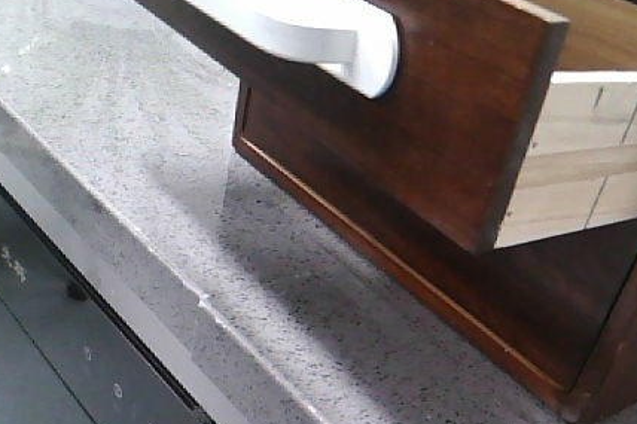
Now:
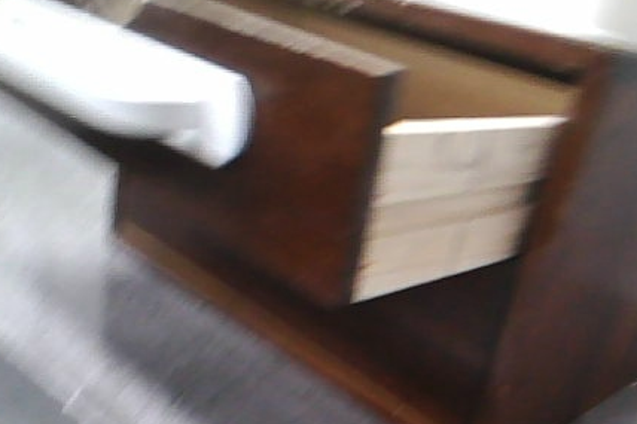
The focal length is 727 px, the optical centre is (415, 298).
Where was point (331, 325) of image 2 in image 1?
[446, 258]
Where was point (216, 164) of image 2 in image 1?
[368, 95]
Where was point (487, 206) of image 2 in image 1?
[633, 161]
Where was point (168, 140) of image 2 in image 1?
[324, 66]
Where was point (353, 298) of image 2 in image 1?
[494, 245]
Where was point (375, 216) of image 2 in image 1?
[526, 166]
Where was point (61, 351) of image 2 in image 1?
[193, 256]
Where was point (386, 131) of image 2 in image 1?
[550, 80]
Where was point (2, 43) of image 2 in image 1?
out of view
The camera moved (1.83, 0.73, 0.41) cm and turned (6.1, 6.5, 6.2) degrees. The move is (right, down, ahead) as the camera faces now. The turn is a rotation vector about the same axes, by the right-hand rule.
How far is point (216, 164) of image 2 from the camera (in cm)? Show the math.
In image 1: (368, 95)
Lens distortion: small
Without the rotation = (368, 95) rotated by (-6.1, -6.5, -6.2) degrees = (269, 184)
Parallax in x = 269 - 216 = 53 px
Pixels from centre = 269 - 415 = -146 px
Depth = (focal length × move right - pixels from centre × move ahead) / parallax = (727 × 1.83 - (-146) × 0.41) / 53 = (1330.41 - (-59.86)) / 53 = 1390.27 / 53 = 26.2 cm
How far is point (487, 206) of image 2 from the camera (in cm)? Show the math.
In image 1: (633, 161)
Lens distortion: small
Without the rotation = (633, 161) rotated by (-6.1, -6.5, -6.2) degrees = (532, 225)
Parallax in x = 532 - 487 = 45 px
Pixels from centre = 532 - 415 = 117 px
Depth = (focal length × move right - pixels from centre × move ahead) / parallax = (727 × 1.83 - 117 × 0.41) / 45 = (1330.41 - 47.97) / 45 = 1282.44 / 45 = 28.5 cm
